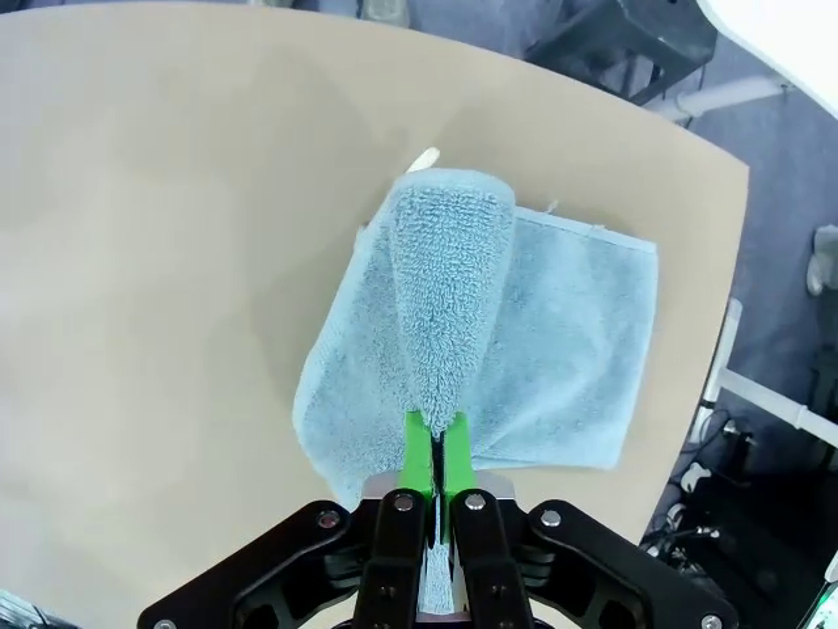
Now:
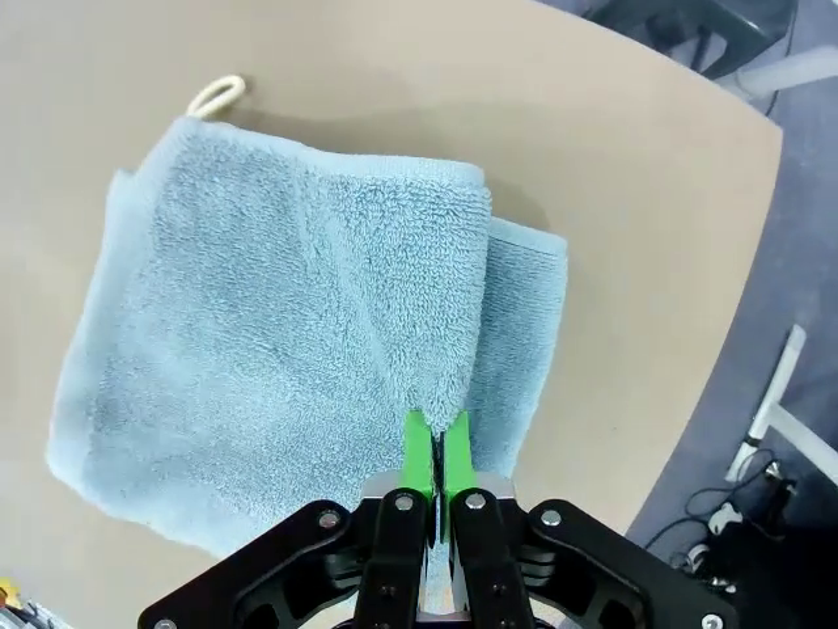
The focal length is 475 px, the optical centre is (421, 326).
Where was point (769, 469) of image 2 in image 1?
[726, 427]
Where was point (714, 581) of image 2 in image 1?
[698, 530]
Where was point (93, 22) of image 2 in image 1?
[277, 72]
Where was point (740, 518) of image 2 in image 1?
[708, 473]
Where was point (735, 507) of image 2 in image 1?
[702, 465]
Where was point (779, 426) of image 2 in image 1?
[731, 387]
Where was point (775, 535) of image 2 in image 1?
[742, 482]
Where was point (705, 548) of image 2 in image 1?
[682, 506]
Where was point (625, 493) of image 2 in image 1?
[685, 400]
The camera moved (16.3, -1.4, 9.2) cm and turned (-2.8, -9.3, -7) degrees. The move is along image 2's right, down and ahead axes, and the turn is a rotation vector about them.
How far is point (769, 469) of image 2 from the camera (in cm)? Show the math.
Same point in image 1: (726, 427)
Lens distortion: too large to triangulate
Estimated depth ≈ 116.5 cm
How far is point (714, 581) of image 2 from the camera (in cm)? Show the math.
Same point in image 1: (698, 530)
Lens distortion: too large to triangulate
Estimated depth ≈ 104.9 cm
